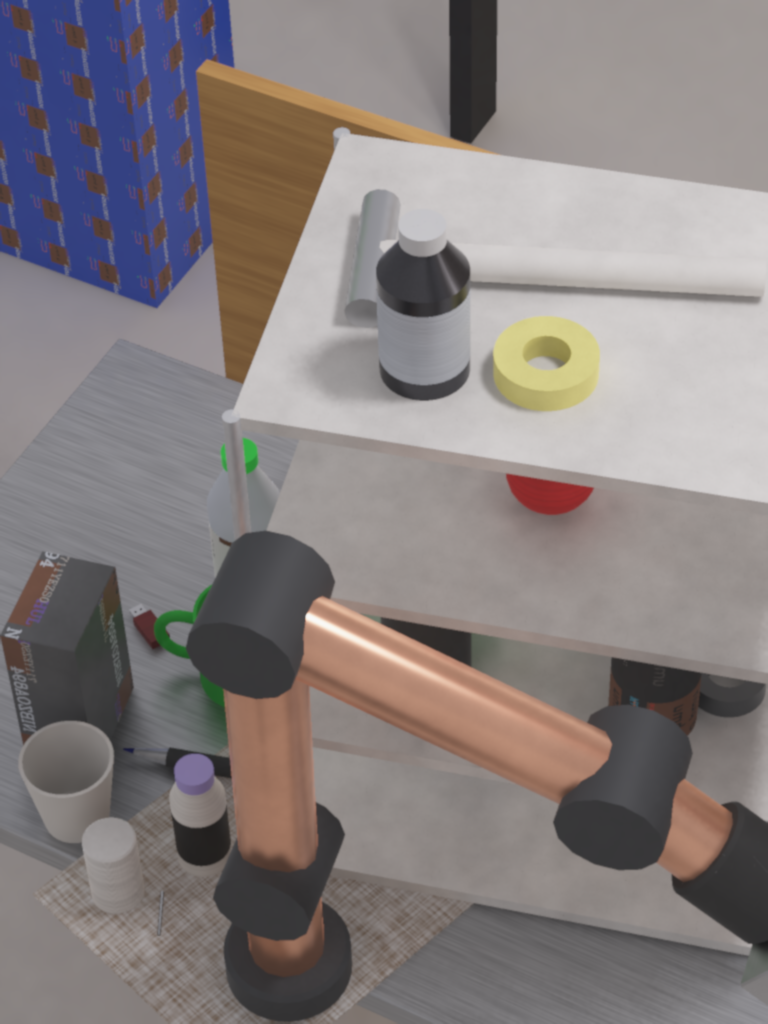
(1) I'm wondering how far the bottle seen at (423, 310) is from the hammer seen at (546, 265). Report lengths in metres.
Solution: I get 0.15 meters.
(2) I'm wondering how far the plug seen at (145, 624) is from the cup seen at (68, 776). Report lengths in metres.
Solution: I get 0.18 meters.
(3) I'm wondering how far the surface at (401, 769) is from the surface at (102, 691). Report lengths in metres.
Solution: I get 0.25 meters.
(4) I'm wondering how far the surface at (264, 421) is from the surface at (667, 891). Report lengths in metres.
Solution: I get 0.58 meters.
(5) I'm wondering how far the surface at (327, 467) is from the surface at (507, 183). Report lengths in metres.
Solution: I get 0.24 meters.
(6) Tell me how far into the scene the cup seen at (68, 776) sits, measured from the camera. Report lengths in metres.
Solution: Looks like 2.12 meters.
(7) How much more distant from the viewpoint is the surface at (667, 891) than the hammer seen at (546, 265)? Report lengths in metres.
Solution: 0.29 meters, approximately.
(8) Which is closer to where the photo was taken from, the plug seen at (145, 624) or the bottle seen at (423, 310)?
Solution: The bottle is in front.
